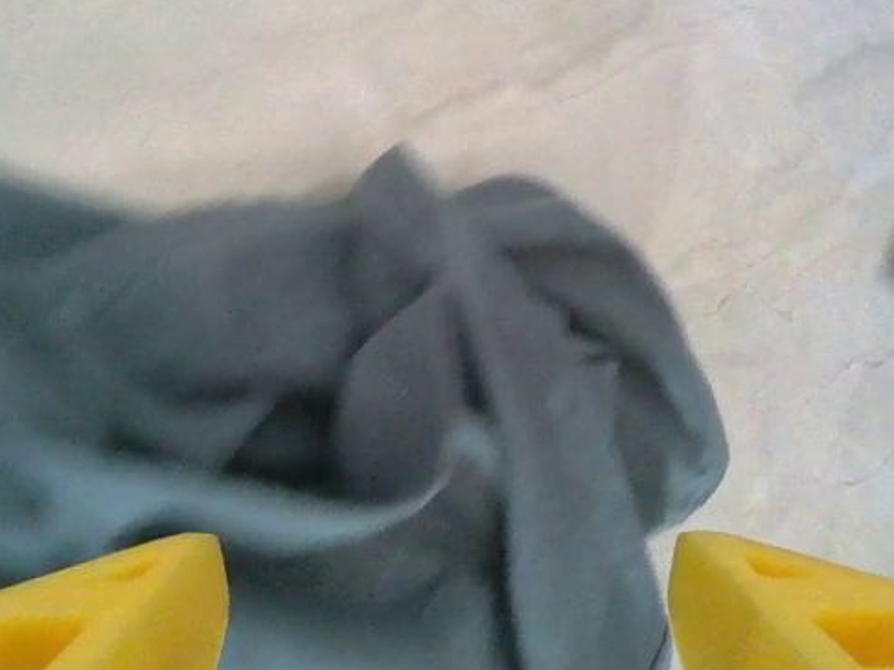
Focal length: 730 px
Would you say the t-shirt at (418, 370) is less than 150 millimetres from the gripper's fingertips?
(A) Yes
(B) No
A
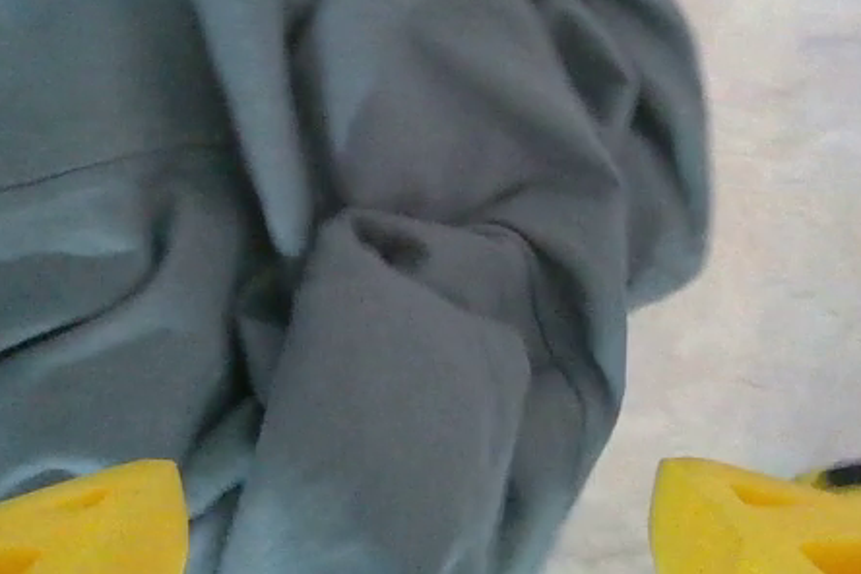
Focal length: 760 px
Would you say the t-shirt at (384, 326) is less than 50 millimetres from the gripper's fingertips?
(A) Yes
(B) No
B
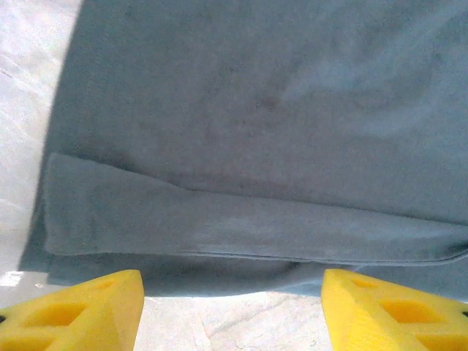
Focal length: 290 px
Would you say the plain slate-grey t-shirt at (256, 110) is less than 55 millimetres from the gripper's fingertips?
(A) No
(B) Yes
A
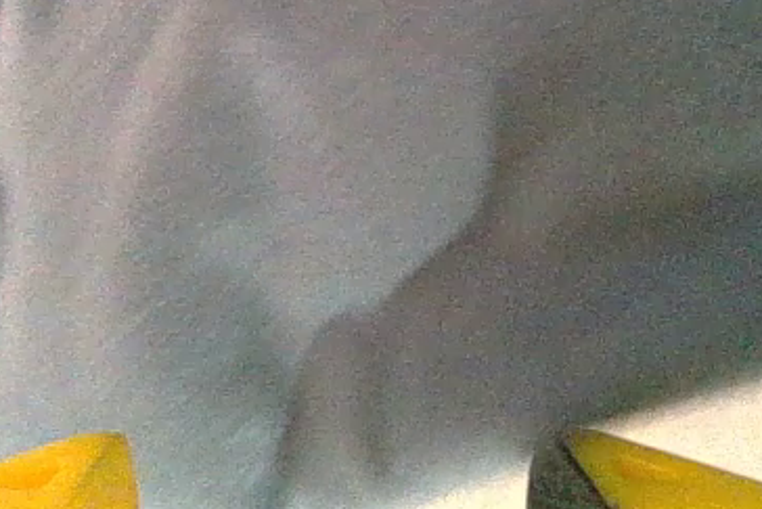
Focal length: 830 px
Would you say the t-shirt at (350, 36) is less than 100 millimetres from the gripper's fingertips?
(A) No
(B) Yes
B
